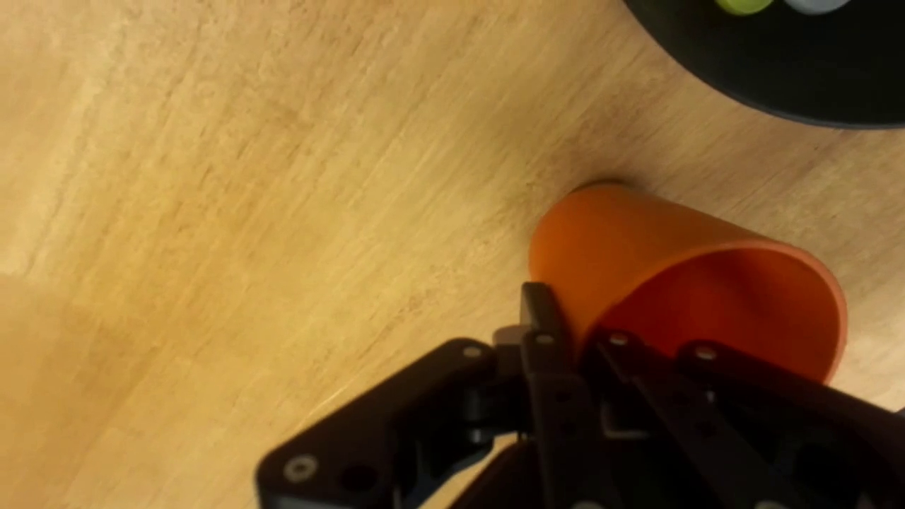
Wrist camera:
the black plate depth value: 14 centimeters
